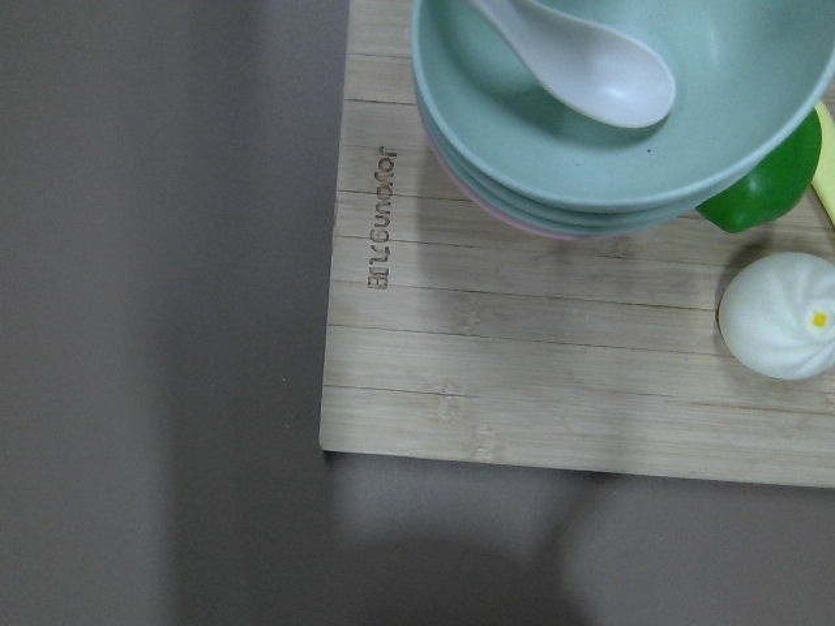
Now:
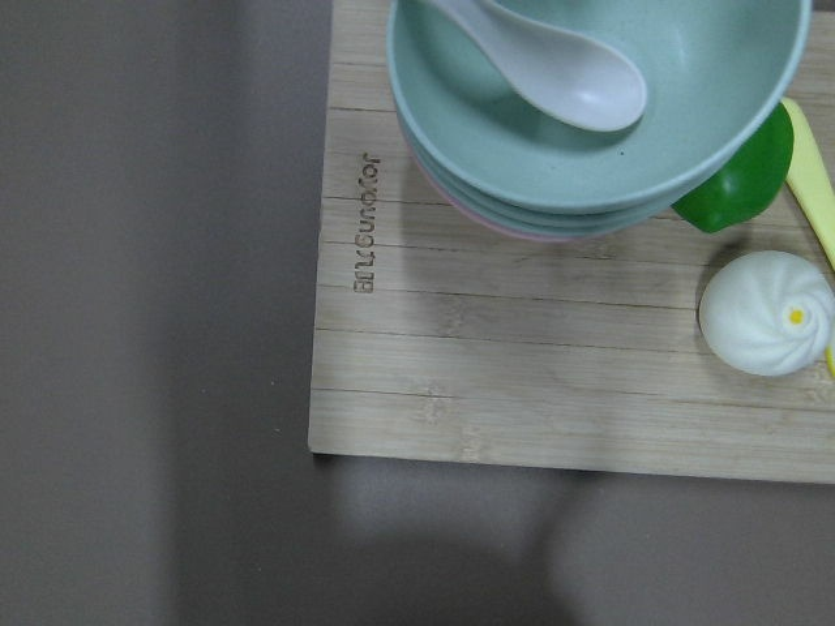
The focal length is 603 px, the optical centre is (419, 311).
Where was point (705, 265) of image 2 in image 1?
[725, 265]
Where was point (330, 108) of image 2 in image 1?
[346, 100]
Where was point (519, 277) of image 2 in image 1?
[537, 275]
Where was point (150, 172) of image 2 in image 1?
[161, 162]
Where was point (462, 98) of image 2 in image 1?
[485, 91]
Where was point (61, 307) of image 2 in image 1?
[69, 298]
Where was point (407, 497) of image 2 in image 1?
[419, 496]
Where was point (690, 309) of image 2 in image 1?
[710, 310]
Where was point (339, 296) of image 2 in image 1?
[353, 292]
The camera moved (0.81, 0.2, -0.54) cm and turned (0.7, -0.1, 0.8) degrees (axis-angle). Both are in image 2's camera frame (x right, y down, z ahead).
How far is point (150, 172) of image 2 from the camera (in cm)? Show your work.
Same point in image 1: (161, 162)
Lens distortion: small
Without the rotation = (161, 162) rotated by (-0.7, 0.1, -0.8) degrees = (161, 173)
Shift in x = 161 − 150 = 11 px
Pixels from centre = 161 − 419 = -258 px
Depth = (focal length × move right − pixels from centre × move ahead) ÷ shift = (603 × 0.81 − (-258) × (-0.54)) ÷ 11 = (488.43 − 139.32) ÷ 11 = 349.11 ÷ 11 = 31.7 cm
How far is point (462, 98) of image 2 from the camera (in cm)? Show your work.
Same point in image 1: (485, 91)
Lens distortion: small
Without the rotation = (485, 91) rotated by (-0.7, 0.1, -0.8) degrees = (483, 98)
Shift in x = 483 − 462 = 21 px
Pixels from centre = 483 − 419 = 64 px
Depth = (focal length × move right − pixels from centre × move ahead) ÷ shift = (603 × 0.81 − 64 × (-0.54)) ÷ 21 = (488.43 − (-34.56)) ÷ 21 = 522.99 ÷ 21 = 24.9 cm
